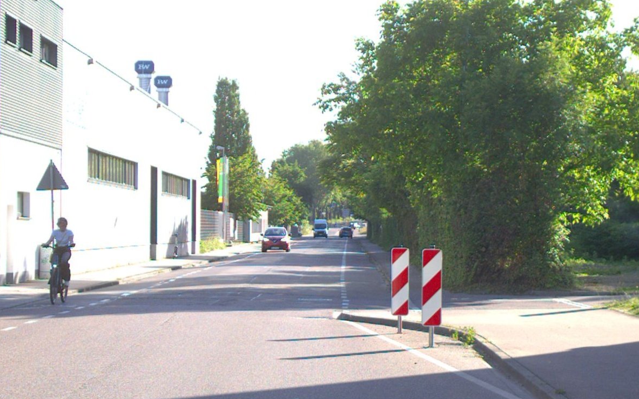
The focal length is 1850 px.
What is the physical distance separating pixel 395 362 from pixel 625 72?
97.8ft

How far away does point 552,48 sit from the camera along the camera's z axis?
48020 millimetres

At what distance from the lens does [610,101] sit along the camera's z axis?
4632cm

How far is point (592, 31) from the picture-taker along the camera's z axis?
48.8 m

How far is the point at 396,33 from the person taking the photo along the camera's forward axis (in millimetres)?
50542

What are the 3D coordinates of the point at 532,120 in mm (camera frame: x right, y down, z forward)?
(5305, -1952, 46322)

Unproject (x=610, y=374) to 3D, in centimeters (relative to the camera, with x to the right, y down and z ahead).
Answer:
(298, 179, 1905)

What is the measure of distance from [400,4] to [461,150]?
453cm

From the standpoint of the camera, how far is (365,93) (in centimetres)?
5039

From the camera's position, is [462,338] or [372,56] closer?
[462,338]

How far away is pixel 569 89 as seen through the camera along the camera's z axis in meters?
45.9

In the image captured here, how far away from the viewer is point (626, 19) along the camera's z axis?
2049 inches

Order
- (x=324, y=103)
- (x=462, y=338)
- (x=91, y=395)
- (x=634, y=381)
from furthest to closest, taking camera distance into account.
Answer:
(x=324, y=103) > (x=462, y=338) > (x=634, y=381) > (x=91, y=395)

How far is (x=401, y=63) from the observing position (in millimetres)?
49359

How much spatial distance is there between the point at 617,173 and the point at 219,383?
31.4 metres

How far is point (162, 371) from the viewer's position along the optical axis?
19.5 m

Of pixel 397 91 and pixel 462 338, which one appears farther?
pixel 397 91

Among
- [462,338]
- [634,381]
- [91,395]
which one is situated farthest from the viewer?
[462,338]

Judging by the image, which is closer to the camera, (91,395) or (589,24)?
(91,395)

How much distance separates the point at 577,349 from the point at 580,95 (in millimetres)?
25318

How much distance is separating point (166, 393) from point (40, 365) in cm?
372

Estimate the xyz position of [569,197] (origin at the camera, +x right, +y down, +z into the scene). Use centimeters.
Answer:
(627, -5, 4662)

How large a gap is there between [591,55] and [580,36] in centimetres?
313
